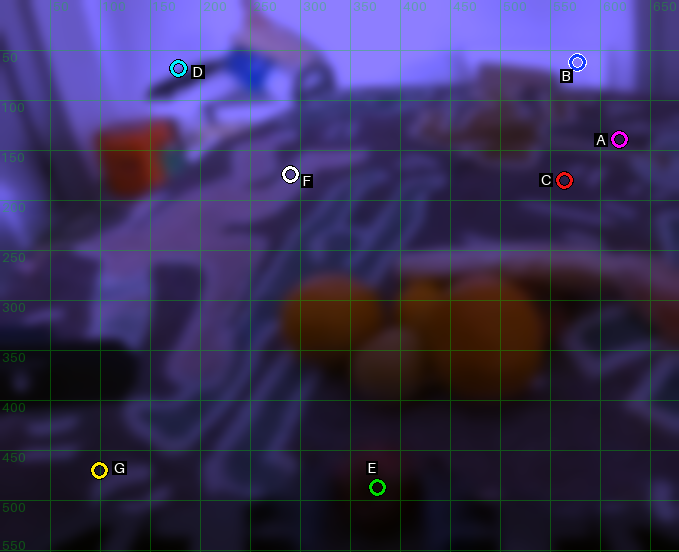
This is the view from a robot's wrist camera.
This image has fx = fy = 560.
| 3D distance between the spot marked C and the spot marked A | 3 inches |
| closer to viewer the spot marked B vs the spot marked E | the spot marked E |
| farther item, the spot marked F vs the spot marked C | the spot marked F |
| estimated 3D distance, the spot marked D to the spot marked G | 93 inches |
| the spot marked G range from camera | 8 inches |
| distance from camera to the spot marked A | 14 inches |
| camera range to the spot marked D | 89 inches |
